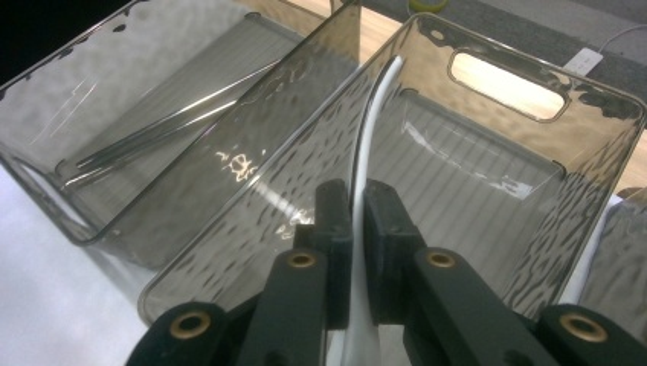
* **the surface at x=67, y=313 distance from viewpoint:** 231 mm.
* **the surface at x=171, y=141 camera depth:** 292 mm.
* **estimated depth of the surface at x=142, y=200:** 186 mm.
